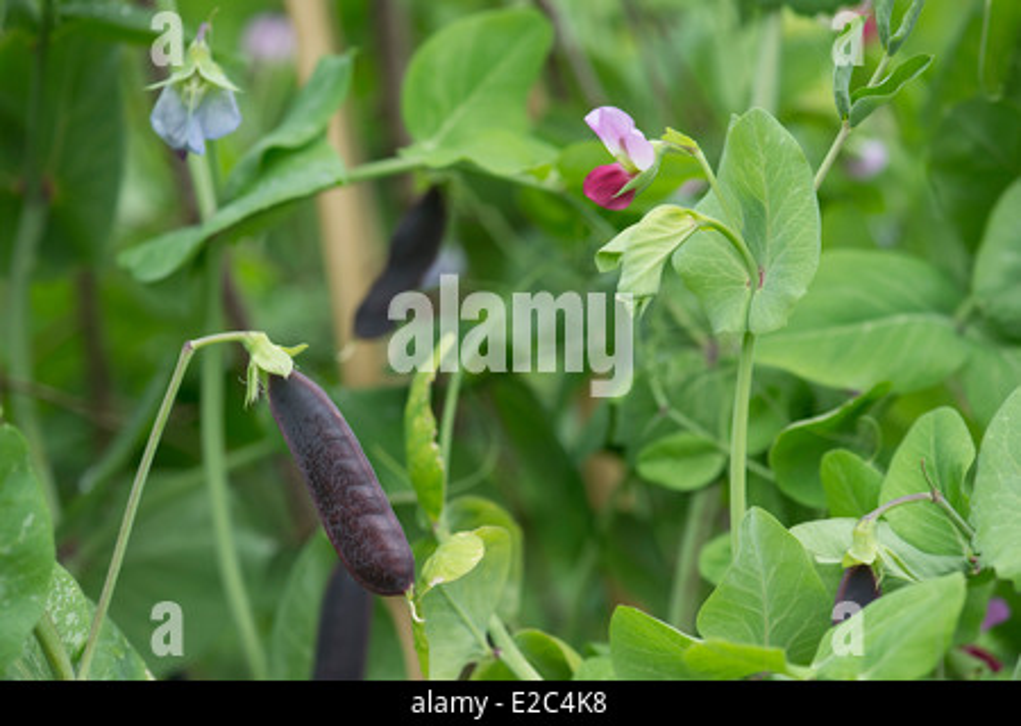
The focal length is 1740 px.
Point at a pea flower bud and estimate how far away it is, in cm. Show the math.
Location: (196, 100)
Endpoints: (184, 150), (207, 26)
Size in pixels = √((207 - 184)² + (150 - 26)²) = 126 px
Real size ≈ 4.0 cm
Depth = focal length · real size / size in pixels = 1740 · 4.0 / 126 = 55.2 cm
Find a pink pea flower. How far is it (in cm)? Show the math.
Location: (625, 155)
Endpoints: (613, 207), (620, 110)
Size in pixels = √((620 - 613)² + (207 - 110)²) = 97 px
Real size ≈ 2.8 cm
Depth = focal length · real size / size in pixels = 1740 · 2.8 / 97 = 50.2 cm
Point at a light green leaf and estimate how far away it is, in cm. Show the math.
Location: (763, 228)
Endpoints: (740, 332), (774, 119)
Size in pixels = √((774 - 740)² + (332 - 119)²) = 216 px
Real size ≈ 6.2 cm
Depth = focal length · real size / size in pixels = 1740 · 6.2 / 216 = 49.9 cm
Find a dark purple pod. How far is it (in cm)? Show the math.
Location: (343, 486)
Endpoints: (282, 377), (400, 593)
Size in pixels = √((400 - 282)² + (593 - 377)²) = 246 px
Real size ≈ 6.9 cm
Depth = focal length · real size / size in pixels = 1740 · 6.9 / 246 = 48.8 cm
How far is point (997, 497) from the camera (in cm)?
48.8
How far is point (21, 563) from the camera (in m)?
0.47
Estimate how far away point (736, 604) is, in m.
0.49
